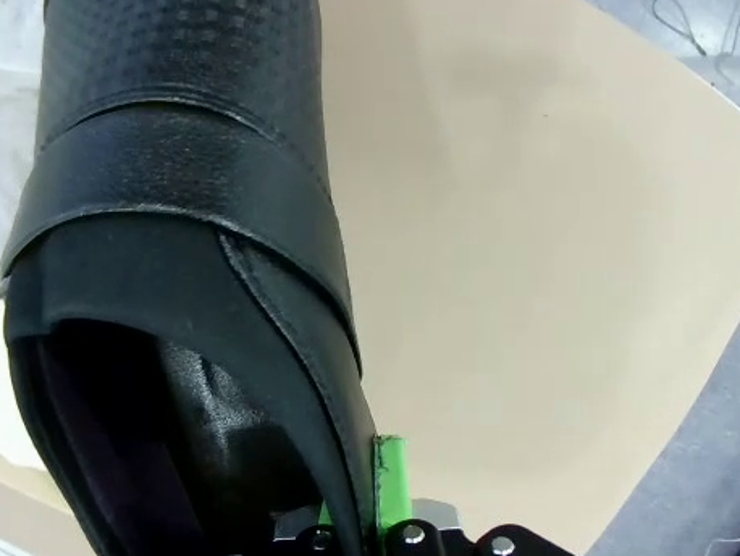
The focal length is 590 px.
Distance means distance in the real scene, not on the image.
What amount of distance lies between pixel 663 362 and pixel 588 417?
0.071 metres

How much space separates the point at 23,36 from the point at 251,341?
25.6 centimetres

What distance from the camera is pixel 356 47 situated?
330 mm

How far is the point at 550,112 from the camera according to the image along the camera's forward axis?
345mm

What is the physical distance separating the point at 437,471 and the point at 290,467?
0.314m

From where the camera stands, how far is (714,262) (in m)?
0.380

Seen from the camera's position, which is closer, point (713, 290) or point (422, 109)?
point (422, 109)

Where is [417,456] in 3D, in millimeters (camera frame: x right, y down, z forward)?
(35, 131, 415)

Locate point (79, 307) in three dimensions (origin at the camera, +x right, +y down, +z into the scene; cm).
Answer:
(-4.3, 0.4, 8.0)

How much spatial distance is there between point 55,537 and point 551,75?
543 millimetres

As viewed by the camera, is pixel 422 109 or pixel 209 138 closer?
pixel 209 138

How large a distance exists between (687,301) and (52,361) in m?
0.412

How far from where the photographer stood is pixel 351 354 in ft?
0.347

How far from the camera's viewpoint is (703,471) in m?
1.494

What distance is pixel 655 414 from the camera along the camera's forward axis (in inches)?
16.35

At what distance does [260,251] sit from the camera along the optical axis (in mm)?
90

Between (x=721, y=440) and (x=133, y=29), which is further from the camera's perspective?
(x=721, y=440)

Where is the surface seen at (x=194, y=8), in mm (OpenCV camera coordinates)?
(-34, -52, 103)

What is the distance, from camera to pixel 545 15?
0.327m

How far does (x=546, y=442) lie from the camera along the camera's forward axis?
417 mm

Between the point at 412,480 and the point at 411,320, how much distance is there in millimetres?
130

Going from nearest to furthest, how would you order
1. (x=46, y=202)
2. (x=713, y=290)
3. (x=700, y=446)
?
1. (x=46, y=202)
2. (x=713, y=290)
3. (x=700, y=446)

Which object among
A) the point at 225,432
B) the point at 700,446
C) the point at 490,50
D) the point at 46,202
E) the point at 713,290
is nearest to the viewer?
the point at 46,202
